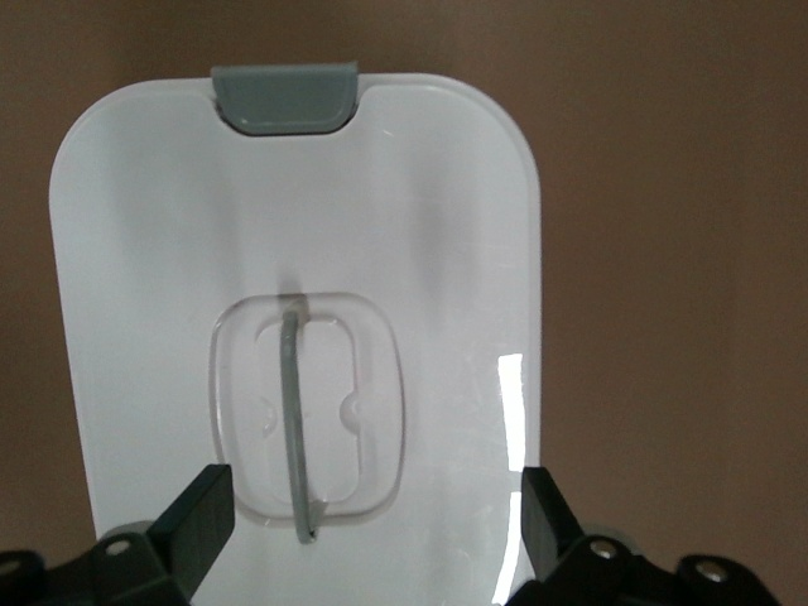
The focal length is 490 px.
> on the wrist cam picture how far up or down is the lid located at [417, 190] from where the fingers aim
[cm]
11.2 up
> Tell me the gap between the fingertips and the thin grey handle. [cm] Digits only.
9.5
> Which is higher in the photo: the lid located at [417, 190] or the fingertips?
the lid located at [417, 190]
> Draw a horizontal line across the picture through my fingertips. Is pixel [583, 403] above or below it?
above
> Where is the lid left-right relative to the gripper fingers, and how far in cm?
1.5 right
